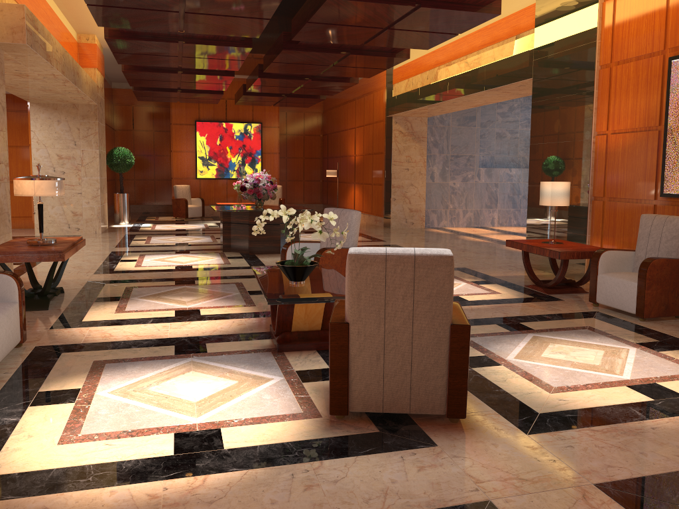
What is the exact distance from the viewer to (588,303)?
623cm

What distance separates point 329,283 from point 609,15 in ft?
16.7

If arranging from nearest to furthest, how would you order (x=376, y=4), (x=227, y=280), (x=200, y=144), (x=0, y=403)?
(x=0, y=403) < (x=376, y=4) < (x=227, y=280) < (x=200, y=144)

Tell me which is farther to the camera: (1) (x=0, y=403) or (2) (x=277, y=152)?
(2) (x=277, y=152)

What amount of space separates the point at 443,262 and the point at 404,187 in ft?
38.0

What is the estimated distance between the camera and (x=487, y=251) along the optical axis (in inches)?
407

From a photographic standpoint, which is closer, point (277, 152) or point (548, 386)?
point (548, 386)

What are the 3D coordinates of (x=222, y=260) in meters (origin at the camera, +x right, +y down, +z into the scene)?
(-1.78, 0.45, 8.96)

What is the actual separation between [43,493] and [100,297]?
13.4ft

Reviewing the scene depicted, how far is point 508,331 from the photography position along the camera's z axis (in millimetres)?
5064

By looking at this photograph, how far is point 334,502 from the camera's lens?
241 centimetres

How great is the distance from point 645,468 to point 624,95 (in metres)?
5.24

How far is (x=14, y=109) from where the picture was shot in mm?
13169

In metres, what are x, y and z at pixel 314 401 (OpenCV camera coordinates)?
(-0.15, 1.01, 3.47)

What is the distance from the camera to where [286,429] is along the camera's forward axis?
309cm

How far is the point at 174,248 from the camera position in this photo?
10.3m

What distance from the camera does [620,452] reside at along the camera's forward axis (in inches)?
113

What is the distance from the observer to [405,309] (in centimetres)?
304

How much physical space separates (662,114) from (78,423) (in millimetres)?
6235

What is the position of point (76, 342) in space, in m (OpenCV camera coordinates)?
(-2.07, 0.88, 4.63)

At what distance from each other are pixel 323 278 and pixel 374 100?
1121 cm

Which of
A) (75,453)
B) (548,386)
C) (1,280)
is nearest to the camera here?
(75,453)

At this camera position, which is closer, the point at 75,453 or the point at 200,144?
the point at 75,453
